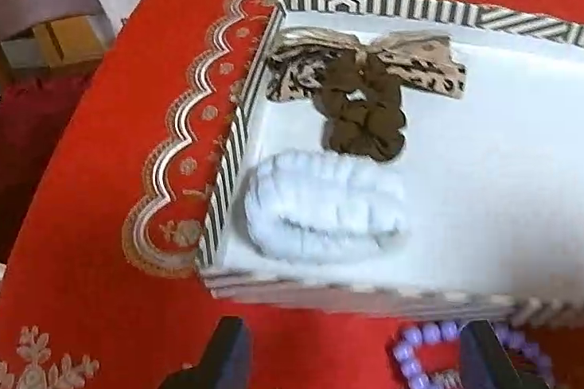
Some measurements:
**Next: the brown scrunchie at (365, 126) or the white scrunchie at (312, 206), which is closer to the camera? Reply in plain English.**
From the camera's viewpoint, the closer of the brown scrunchie at (365, 126) and the white scrunchie at (312, 206) is the white scrunchie.

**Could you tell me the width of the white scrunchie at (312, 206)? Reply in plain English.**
To fit around the white scrunchie at (312, 206), the fingers should spread 7.9 centimetres.

